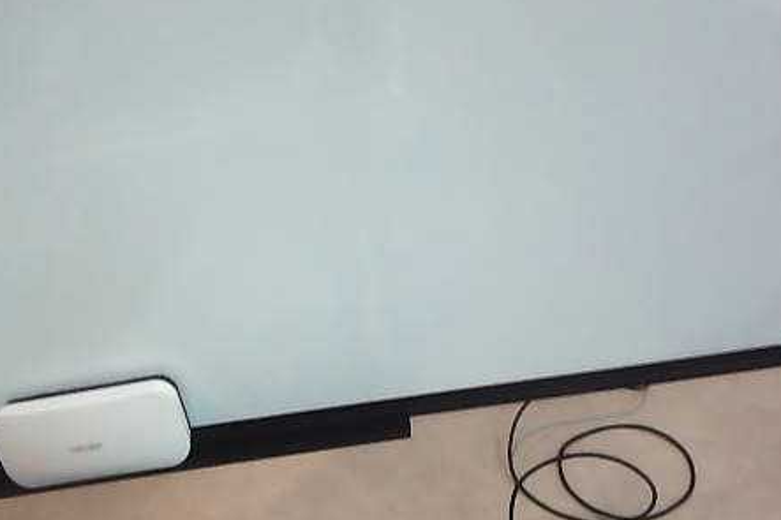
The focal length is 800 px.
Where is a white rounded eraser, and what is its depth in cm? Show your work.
Pixel: (90, 430)
Edges: (82, 391), (97, 478)
Span in the image = sqrt((97 - 82)^2 + (478 - 391)^2) = 88 px
Physical span: about 6.0 cm
Distance from the camera = focal length * physical span / span in the image = 800 * 6.0 / 88 = 54.5 cm
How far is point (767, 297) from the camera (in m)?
0.471
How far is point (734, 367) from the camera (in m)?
0.497
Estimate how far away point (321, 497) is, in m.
1.462
